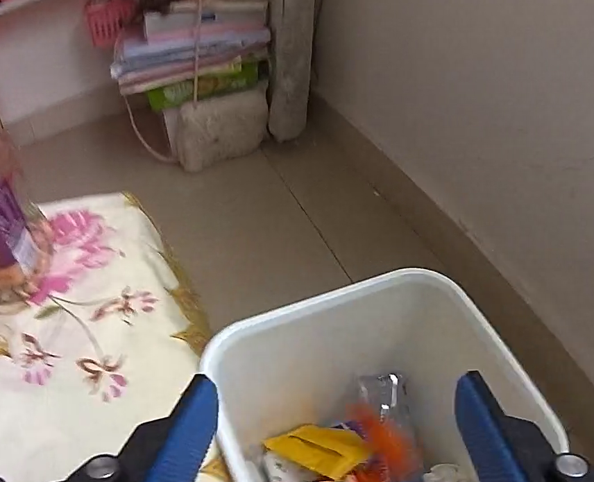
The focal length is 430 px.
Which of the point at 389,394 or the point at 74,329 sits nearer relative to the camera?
the point at 74,329

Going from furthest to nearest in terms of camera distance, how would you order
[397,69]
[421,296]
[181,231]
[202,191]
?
[202,191], [181,231], [397,69], [421,296]

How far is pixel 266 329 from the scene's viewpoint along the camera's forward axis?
33.2cm

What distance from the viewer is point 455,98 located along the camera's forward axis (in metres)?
0.592

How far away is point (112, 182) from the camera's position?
91.7 centimetres

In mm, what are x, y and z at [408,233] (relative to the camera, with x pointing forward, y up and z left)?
(784, 16, -209)

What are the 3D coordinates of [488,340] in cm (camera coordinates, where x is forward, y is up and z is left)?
(31.2, -7.9, -15.4)

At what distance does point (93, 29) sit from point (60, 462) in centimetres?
95.4

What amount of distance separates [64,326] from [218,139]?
63.1 centimetres

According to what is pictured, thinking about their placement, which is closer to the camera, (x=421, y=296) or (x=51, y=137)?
(x=421, y=296)

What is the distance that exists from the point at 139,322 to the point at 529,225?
49.3cm

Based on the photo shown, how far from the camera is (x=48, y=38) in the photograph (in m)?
0.935

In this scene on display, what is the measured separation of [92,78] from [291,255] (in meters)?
0.841

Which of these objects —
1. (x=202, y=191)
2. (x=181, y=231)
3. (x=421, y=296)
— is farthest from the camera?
(x=202, y=191)

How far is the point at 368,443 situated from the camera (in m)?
0.409

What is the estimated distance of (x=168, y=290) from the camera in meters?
0.385

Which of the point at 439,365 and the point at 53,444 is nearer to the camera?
the point at 53,444

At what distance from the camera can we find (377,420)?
0.418m

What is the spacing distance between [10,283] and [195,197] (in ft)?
1.810

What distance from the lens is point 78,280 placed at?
14.35 inches

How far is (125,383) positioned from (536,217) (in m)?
0.516

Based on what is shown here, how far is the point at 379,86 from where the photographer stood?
76.9 cm

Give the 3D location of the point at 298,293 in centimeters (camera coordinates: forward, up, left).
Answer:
(68.7, -8.5, -0.2)
